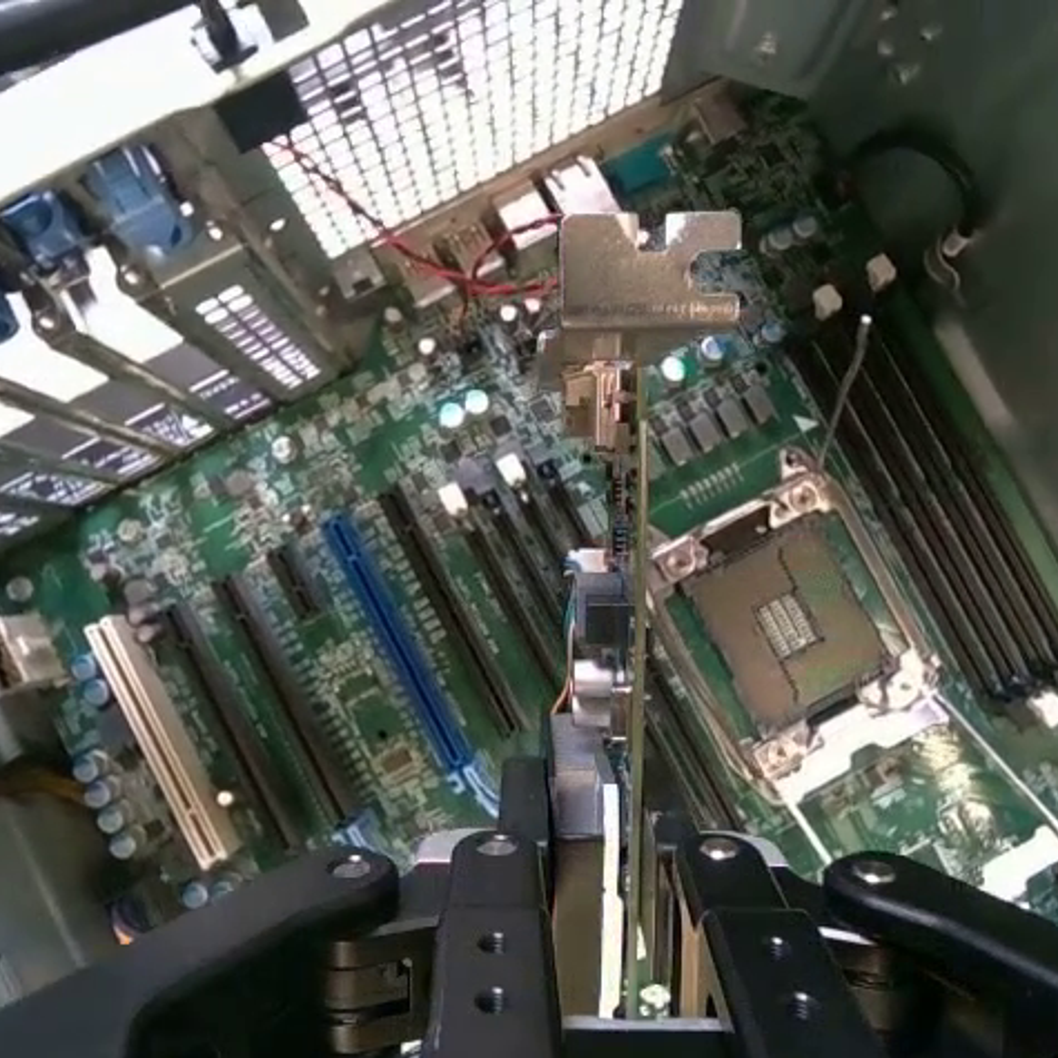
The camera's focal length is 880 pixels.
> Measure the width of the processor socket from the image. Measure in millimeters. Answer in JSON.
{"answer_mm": 48}
